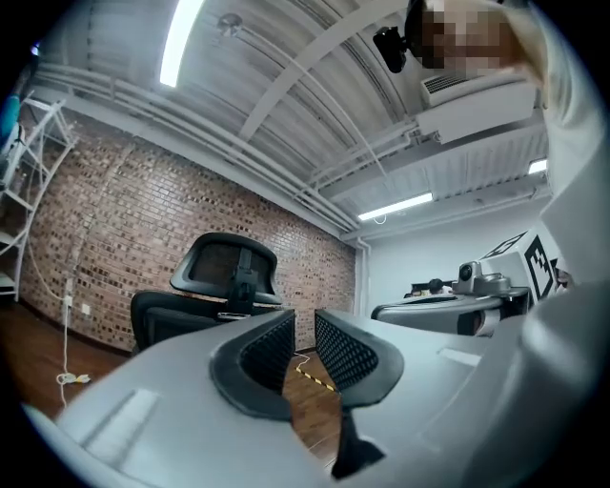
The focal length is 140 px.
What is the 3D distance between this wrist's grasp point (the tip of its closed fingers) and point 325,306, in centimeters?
281.9

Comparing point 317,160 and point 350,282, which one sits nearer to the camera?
point 317,160

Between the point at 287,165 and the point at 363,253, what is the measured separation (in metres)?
2.62

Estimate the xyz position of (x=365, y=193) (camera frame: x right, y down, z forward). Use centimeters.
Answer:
(118.5, -94.7, 258.4)

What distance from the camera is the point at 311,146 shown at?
1792 millimetres

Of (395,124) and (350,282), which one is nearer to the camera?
(395,124)

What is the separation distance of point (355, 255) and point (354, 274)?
552mm

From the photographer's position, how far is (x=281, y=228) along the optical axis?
224.4 cm

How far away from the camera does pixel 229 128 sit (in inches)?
59.48

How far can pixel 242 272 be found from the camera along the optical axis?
34.0 centimetres

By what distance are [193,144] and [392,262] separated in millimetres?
4163

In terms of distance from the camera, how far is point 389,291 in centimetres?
277.7

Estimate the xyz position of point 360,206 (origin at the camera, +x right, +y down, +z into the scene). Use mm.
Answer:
(1219, -788, 2940)

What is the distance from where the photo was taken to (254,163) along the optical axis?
1.64m

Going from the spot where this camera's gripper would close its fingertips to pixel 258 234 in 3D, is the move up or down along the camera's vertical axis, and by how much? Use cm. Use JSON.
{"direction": "up", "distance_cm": 16.2}

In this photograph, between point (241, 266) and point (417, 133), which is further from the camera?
point (417, 133)

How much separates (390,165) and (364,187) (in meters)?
0.51

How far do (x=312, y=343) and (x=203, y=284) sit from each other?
2.57 metres

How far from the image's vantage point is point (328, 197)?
2511 mm

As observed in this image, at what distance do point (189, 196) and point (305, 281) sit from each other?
2.08m

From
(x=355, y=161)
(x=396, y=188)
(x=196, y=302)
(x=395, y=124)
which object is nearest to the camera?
(x=196, y=302)

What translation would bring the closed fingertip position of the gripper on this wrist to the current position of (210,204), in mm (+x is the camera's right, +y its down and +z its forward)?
(-1149, -519, 1423)

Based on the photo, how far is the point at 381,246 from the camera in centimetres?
322.3

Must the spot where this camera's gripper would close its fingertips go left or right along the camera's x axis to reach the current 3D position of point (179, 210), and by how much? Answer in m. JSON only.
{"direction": "left", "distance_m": 1.381}

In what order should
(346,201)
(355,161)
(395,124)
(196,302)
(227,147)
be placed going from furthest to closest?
(346,201), (355,161), (227,147), (395,124), (196,302)

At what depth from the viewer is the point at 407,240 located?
2.85 m

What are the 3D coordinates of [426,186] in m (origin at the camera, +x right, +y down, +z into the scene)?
(2.216, -1.026, 2.047)
